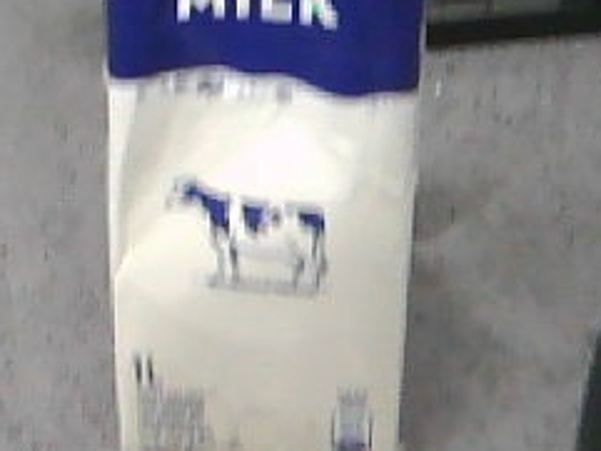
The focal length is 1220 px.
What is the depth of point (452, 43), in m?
0.541
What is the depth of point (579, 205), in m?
0.426
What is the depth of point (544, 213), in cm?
42.3
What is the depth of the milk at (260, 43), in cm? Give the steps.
Actual span ≈ 6.7 cm
Edges: (108, 43), (420, 43)
Apparent span = 420 − 108 = 312 px
Depth = focal length × actual span ÷ apparent span = 1220 × 6.7 ÷ 312 = 26.2 cm
